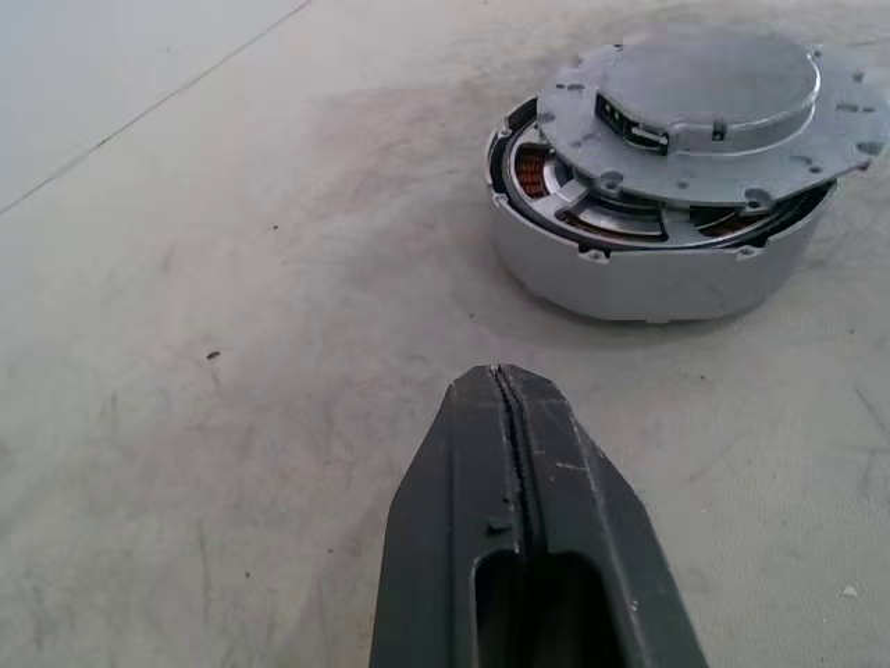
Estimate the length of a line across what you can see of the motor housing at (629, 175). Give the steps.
True size ~ 8.1 cm
Edge pixels: (486, 175), (844, 175)
Apparent size = 844 - 486 = 358 px
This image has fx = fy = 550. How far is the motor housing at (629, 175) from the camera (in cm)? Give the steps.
Depth = focal length * true size / apparent size = 550 * 8.1 / 358 = 12.4 cm
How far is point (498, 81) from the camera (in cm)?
23.3
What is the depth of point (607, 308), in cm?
13.1
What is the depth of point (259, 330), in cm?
15.7
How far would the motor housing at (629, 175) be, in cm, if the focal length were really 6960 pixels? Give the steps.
Depth = focal length * true size / apparent size = 6960 * 8.1 / 358 = 157.5 cm
